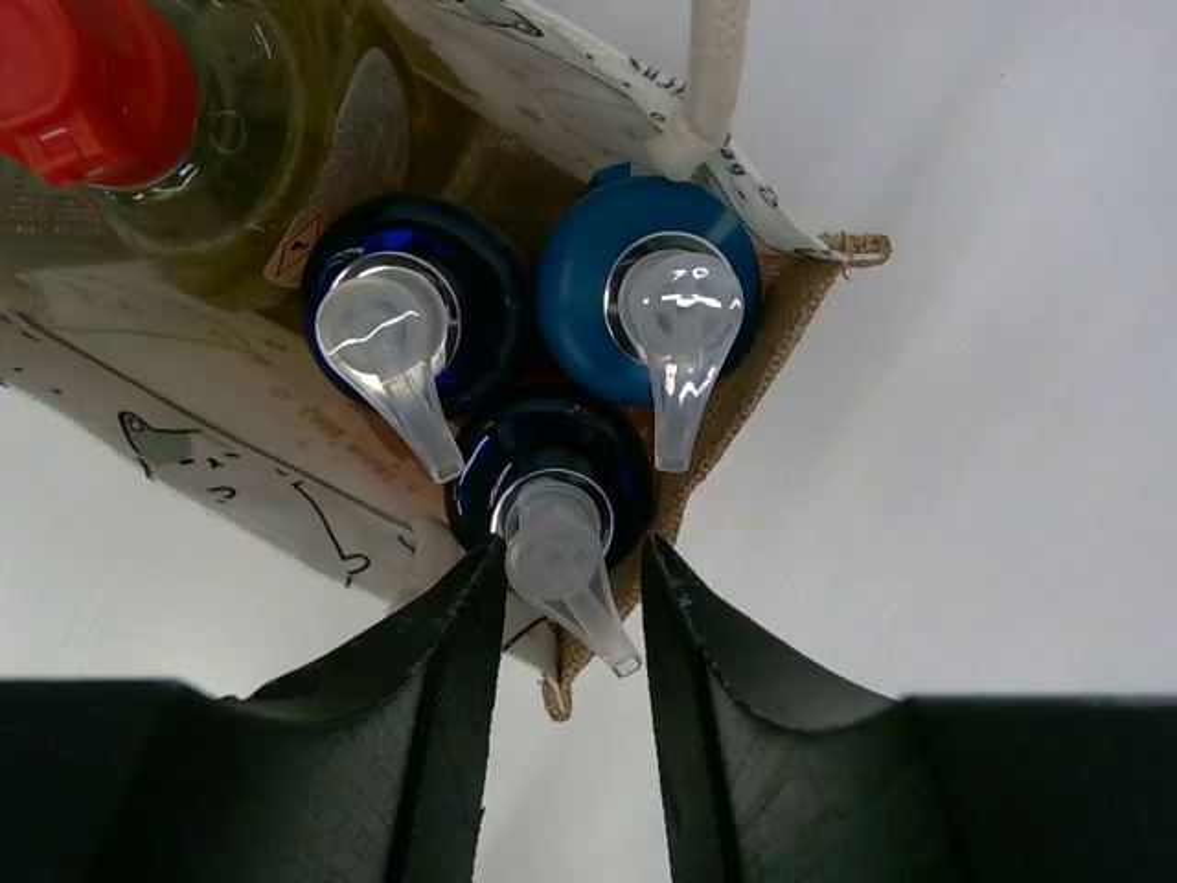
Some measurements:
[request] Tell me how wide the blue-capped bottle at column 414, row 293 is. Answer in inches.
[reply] 2.1
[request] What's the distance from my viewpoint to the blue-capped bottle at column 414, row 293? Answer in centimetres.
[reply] 12.9
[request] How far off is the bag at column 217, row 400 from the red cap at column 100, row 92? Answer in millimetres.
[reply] 101
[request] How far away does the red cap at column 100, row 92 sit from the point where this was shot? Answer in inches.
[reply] 3.8
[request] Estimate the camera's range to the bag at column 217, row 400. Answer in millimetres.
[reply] 185
